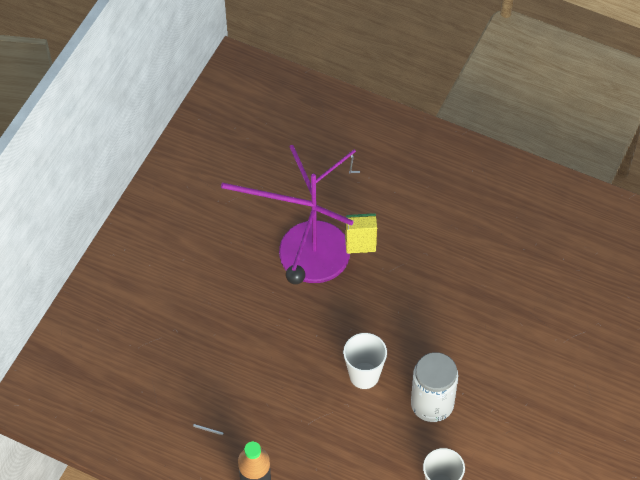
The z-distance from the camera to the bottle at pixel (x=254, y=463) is 3.10 metres.
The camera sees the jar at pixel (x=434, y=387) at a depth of 3.18 metres.
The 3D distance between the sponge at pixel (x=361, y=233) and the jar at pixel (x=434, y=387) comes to 0.37 metres.
